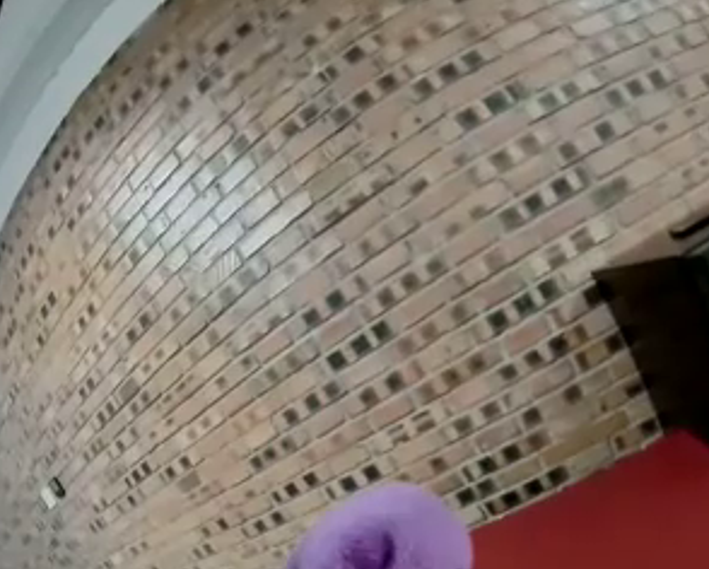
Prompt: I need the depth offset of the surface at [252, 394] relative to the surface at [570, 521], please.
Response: The surface at [252, 394] sits 0.52 m further back.

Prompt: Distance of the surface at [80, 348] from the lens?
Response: It's 1.15 m away.

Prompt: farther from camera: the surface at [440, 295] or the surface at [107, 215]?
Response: The surface at [107, 215] is further away.

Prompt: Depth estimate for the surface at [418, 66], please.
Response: It's about 0.86 m away.

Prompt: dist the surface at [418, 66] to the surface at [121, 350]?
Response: Approximately 1.18 m.

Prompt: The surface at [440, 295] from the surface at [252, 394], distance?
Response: Around 0.57 m.

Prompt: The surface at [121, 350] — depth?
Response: 1.09 m or so.

